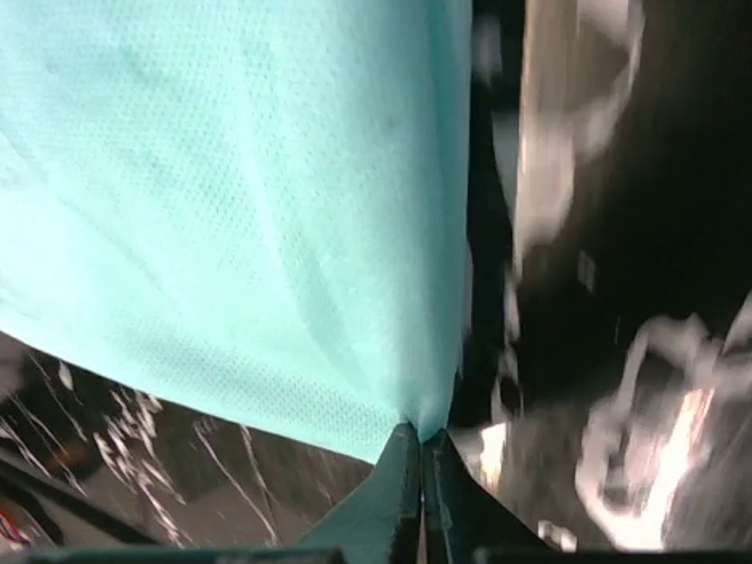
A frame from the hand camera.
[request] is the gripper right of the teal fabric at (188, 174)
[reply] Yes.
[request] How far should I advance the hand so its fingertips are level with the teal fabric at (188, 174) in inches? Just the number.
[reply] 1.2
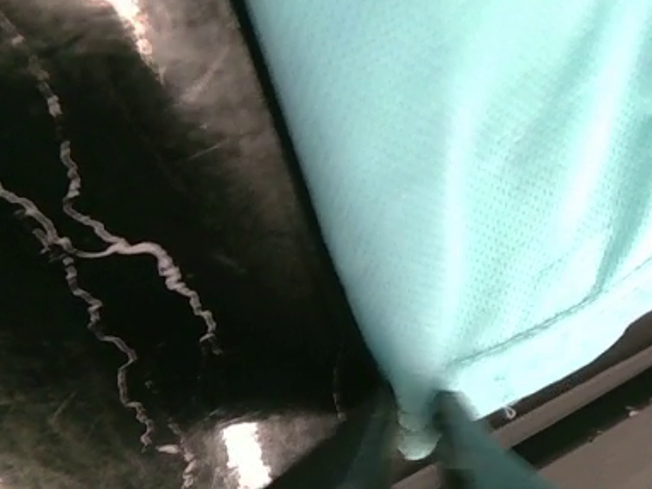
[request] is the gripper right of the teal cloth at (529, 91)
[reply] No.
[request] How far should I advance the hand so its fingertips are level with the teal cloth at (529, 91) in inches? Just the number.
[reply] 1.3
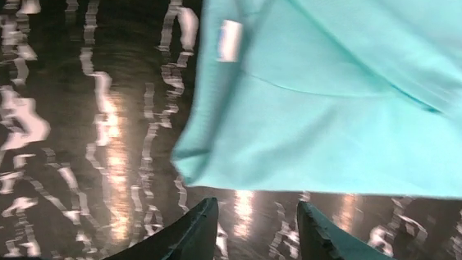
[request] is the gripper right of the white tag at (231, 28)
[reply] Yes.
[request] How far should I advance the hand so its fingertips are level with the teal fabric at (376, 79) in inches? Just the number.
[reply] 4.9
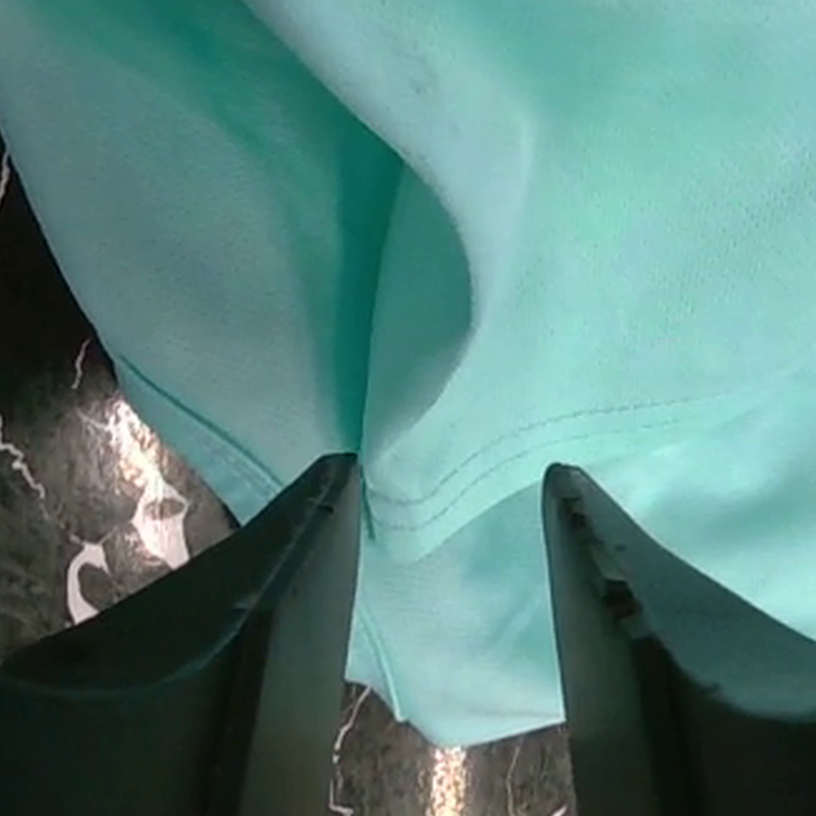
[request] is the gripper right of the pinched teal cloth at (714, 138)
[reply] No.
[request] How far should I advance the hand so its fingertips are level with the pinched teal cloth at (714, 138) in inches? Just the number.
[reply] 1.8
